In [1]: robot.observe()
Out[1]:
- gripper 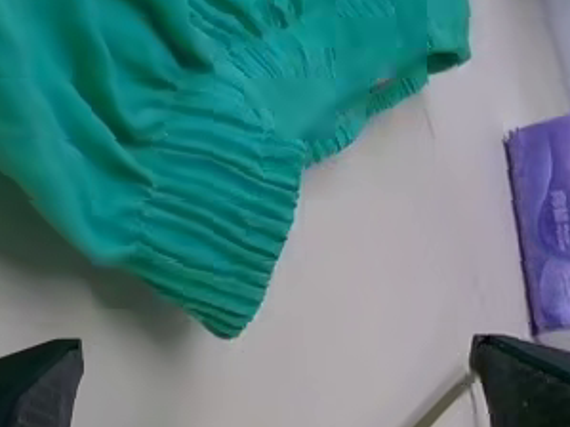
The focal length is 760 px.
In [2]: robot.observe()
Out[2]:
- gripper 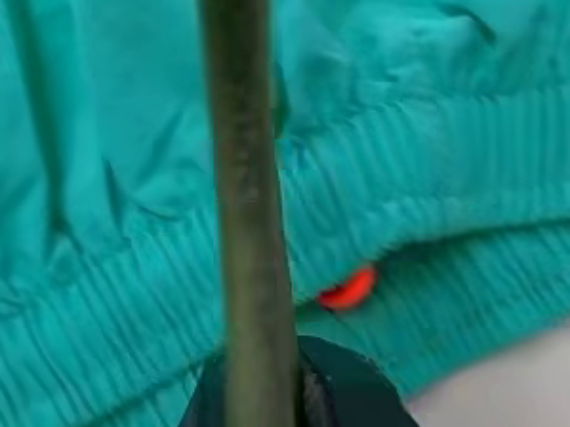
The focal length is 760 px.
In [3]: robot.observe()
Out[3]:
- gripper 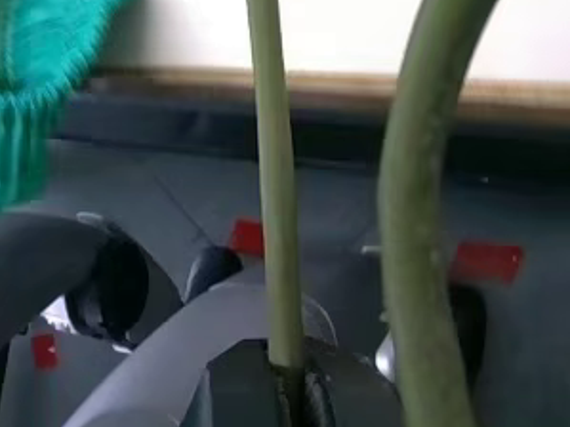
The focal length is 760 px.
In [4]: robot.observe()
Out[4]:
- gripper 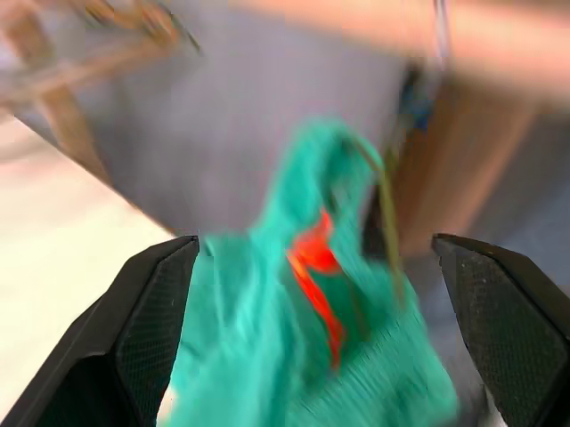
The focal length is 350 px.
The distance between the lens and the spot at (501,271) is 8 centimetres.
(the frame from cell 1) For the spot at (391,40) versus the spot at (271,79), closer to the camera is the spot at (271,79).
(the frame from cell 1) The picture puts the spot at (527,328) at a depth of 41 centimetres.
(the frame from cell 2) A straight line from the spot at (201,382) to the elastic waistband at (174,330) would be 4 centimetres long.
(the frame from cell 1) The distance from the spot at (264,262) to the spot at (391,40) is 13 centimetres.
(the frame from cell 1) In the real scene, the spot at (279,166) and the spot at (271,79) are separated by 4 centimetres, point to point.
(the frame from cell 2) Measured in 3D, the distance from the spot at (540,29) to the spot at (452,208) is 3 centimetres.
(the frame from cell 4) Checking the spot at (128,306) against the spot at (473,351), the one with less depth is the spot at (128,306).
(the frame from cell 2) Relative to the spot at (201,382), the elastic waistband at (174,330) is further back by 4 centimetres.
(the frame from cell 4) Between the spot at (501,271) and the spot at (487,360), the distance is 2 centimetres.
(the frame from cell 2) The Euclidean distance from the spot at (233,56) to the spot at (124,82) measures 6 centimetres.
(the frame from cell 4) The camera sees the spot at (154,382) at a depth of 7 centimetres.
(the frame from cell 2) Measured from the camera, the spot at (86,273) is 11 centimetres away.
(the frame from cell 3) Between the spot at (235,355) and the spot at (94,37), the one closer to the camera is the spot at (235,355).
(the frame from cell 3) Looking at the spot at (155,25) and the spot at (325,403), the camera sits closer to the spot at (325,403).
